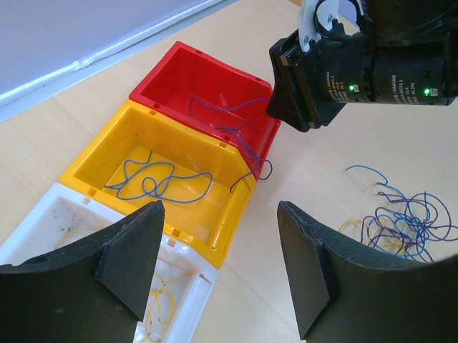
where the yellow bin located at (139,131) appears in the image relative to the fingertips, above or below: Above
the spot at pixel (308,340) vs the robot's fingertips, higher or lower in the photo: Lower
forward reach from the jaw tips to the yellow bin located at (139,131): 18.0 cm
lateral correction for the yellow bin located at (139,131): Left
